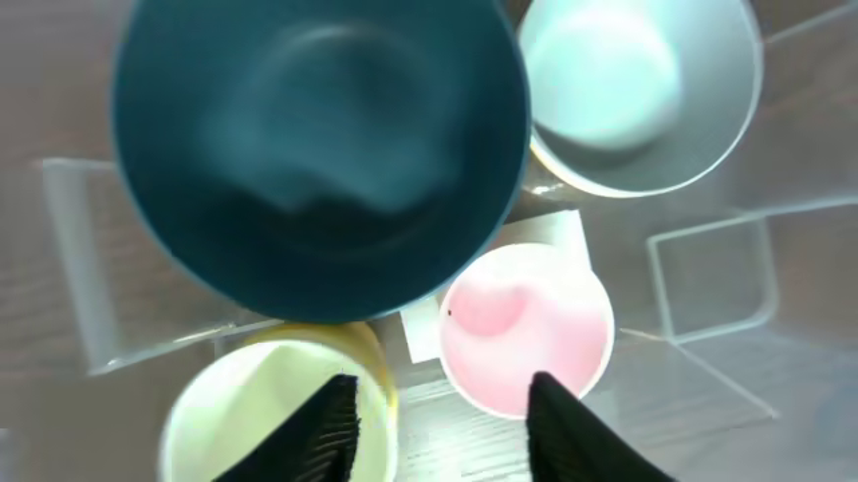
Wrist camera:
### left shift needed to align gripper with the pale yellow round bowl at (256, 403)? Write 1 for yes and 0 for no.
1

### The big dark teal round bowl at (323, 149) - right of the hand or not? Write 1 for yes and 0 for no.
0

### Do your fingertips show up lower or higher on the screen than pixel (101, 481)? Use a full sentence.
In the image, the fingertips appear higher than pixel (101, 481).

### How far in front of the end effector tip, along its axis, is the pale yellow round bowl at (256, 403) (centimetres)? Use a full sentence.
Looking down the gripper's axis, the fingertips are behind the pale yellow round bowl at (256, 403) by 7.4 centimetres.

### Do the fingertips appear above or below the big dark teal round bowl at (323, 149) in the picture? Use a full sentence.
The fingertips appear below the big dark teal round bowl at (323, 149) in the picture.

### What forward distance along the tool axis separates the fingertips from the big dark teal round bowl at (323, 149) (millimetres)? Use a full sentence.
The fingertips would come level with the big dark teal round bowl at (323, 149) after a forward move of 161 millimetres.

